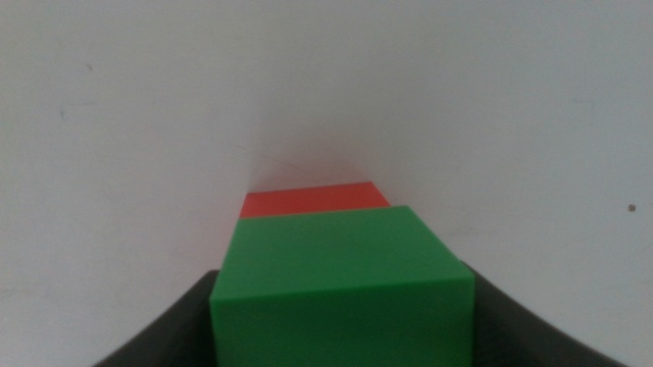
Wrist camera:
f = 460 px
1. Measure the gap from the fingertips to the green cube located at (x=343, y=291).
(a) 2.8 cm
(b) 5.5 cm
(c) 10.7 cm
(a) 2.8 cm
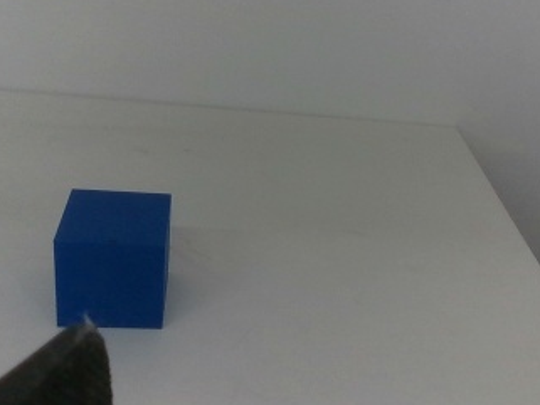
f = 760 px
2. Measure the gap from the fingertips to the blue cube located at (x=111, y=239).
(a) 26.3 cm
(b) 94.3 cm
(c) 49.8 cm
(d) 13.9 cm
(a) 26.3 cm
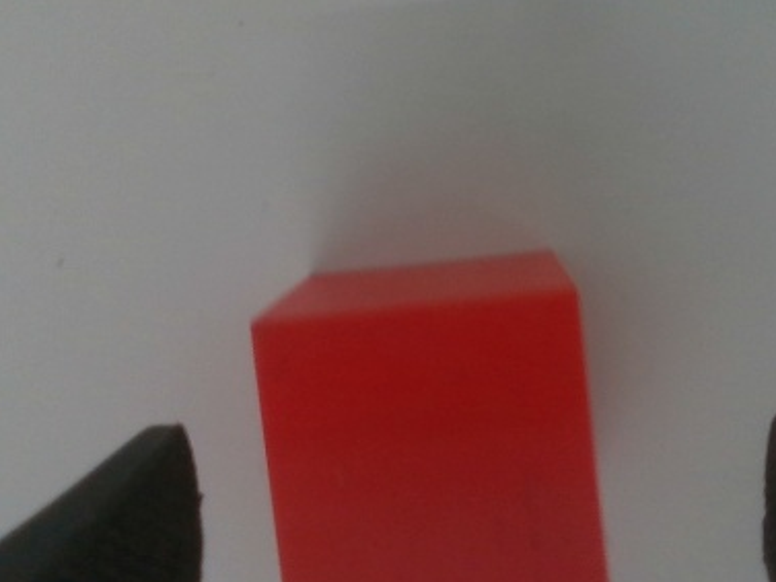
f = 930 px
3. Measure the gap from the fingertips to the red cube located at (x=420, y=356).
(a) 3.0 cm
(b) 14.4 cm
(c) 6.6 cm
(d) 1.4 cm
(a) 3.0 cm
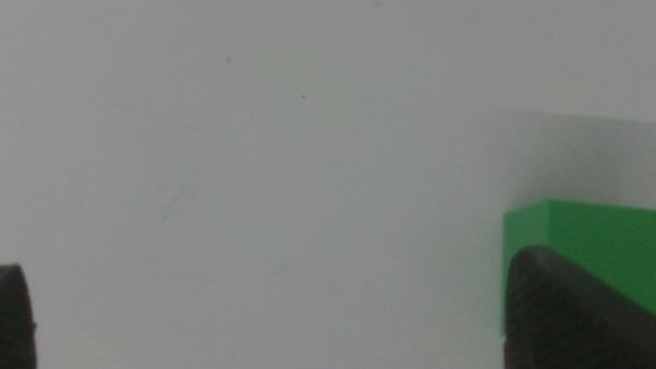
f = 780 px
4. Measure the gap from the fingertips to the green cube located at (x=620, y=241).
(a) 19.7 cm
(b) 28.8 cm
(a) 19.7 cm
